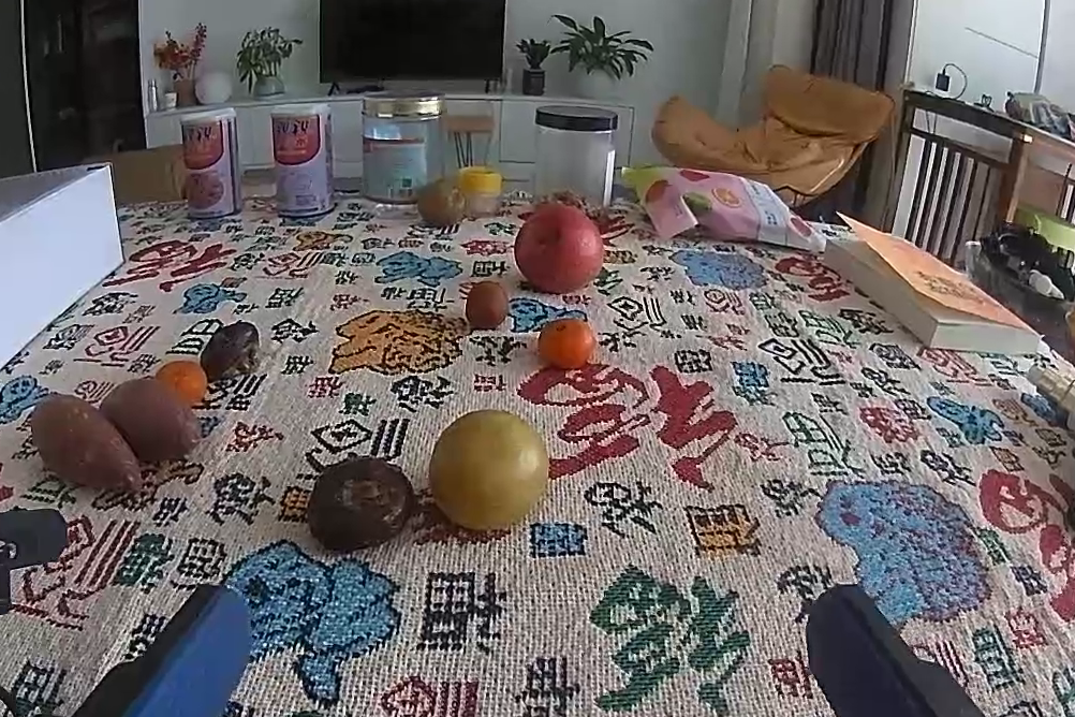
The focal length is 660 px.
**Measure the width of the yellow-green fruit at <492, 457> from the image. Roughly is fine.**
Approx. 5 centimeters

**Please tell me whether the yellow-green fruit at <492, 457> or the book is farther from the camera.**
The book

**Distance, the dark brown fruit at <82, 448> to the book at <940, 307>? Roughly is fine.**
Approx. 60 centimeters

